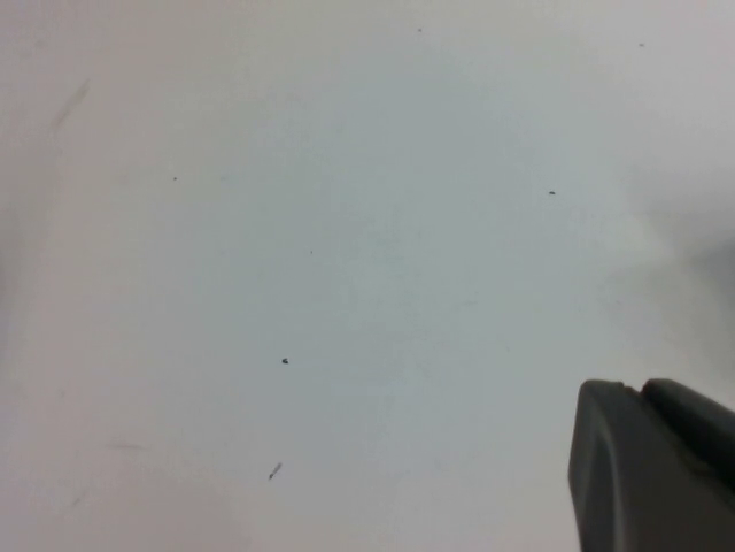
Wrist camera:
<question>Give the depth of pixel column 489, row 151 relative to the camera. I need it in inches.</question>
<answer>15.2 in</answer>
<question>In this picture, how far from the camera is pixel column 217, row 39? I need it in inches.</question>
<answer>19.1 in</answer>
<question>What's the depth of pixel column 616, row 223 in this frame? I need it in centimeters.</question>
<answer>33.5 cm</answer>
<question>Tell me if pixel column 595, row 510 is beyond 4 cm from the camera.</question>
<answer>yes</answer>
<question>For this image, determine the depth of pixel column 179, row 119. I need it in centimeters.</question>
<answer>43.1 cm</answer>
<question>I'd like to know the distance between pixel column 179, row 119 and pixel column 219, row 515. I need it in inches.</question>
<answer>10.1 in</answer>
